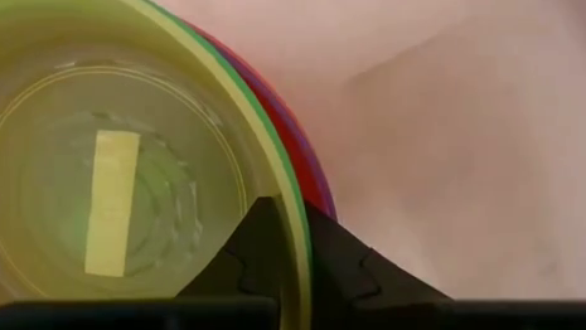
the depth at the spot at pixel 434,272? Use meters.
0.139 meters

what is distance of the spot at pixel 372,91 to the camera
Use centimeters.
13.0 centimeters

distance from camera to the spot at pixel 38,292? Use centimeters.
12.7 centimeters

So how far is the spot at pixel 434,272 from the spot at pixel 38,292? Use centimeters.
12.9 centimeters

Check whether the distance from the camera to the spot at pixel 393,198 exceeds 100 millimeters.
yep

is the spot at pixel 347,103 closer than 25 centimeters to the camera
yep

